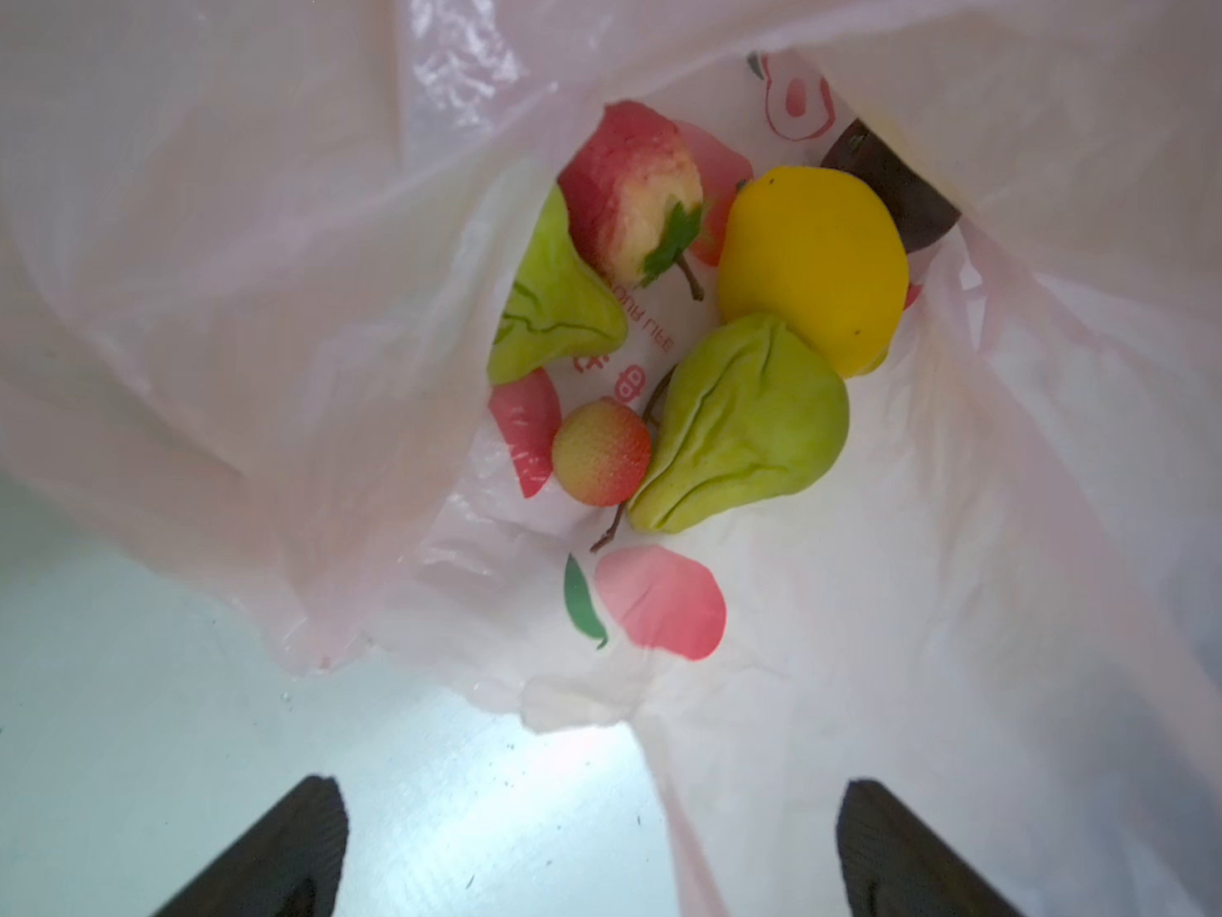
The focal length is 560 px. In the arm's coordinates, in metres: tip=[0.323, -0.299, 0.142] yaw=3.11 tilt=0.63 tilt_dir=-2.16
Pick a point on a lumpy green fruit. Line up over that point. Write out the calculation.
Lumpy green fruit: at (748, 436)
Where the gripper would land: (468, 659)
Gap right in the image ~ 0.091 m
Gap up in the image ~ 0.077 m
Image right, in the arm's axes = (cos(yaw), sin(yaw)) = (cos(3.11), sin(3.11)) = (-1.000, 0.032)
Image up, in the arm's axes = (-sin(yaw), cos(yaw)) = (-0.032, -1.000)
Move = gap right * image right + gap up * image up = 0.091 * (-1.000, 0.032) + 0.077 * (-0.032, -1.000) = (-0.093, -0.074) m
Target = tip + move = (0.323, -0.299) + (-0.093, -0.074) = (0.230, -0.373) m
Length of the move = sqrt((-0.093)**2 + (-0.074)**2) = 0.119 m
Already lined up (within 0.02 m)? 0.119 >= 0.02, so no
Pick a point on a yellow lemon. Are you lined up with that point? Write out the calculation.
Yellow lemon: at (812, 268)
Where the gripper would land: (468, 659)
Gap right in the image ~ 0.121 m
Gap up in the image ~ 0.139 m
Image right, in the arm's axes = (cos(yaw), sin(yaw)) = (cos(3.11), sin(3.11)) = (-1.000, 0.032)
Image up, in the arm's axes = (-sin(yaw), cos(yaw)) = (-0.032, -1.000)
Move = gap right * image right + gap up * image up = 0.121 * (-1.000, 0.032) + 0.139 * (-0.032, -1.000) = (-0.125, -0.135) m
Target = tip + move = (0.323, -0.299) + (-0.125, -0.135) = (0.198, -0.434) m
Length of the move = sqrt((-0.125)**2 + (-0.135)**2) = 0.184 m
Lined up (within 0.02 m)? 0.184 >= 0.02, so no
